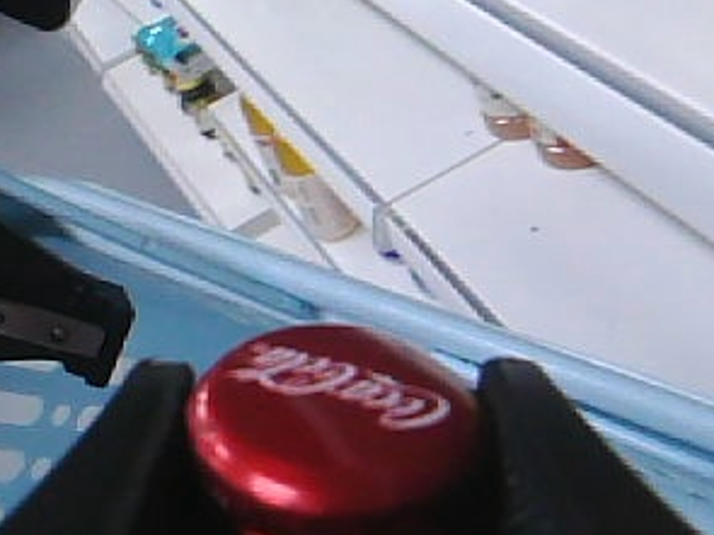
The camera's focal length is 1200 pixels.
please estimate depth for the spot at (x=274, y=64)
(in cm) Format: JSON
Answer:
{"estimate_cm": 104}
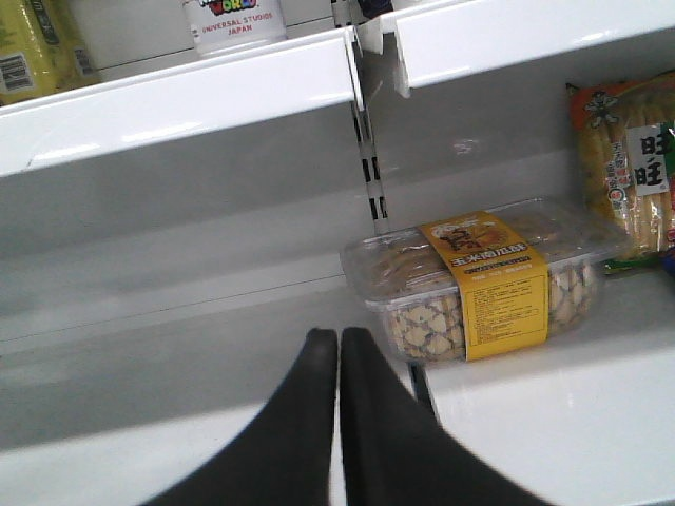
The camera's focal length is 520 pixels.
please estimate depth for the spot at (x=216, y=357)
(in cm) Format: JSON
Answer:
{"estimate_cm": 57}
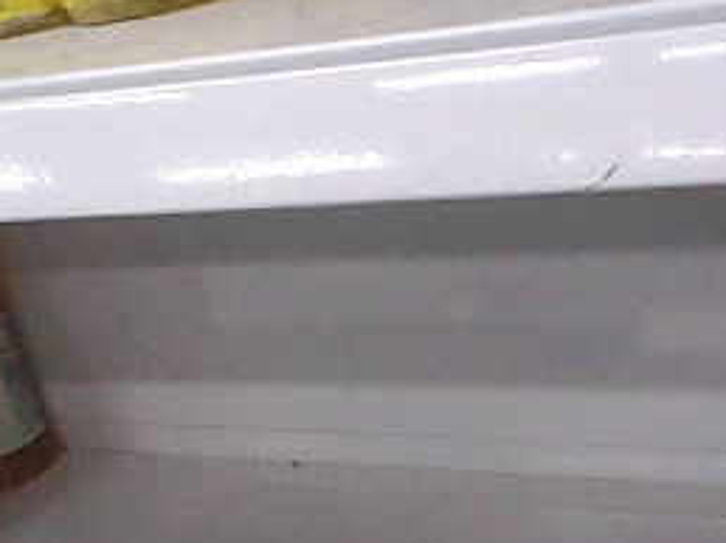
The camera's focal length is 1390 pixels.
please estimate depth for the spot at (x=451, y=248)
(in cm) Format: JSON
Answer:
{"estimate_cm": 71}
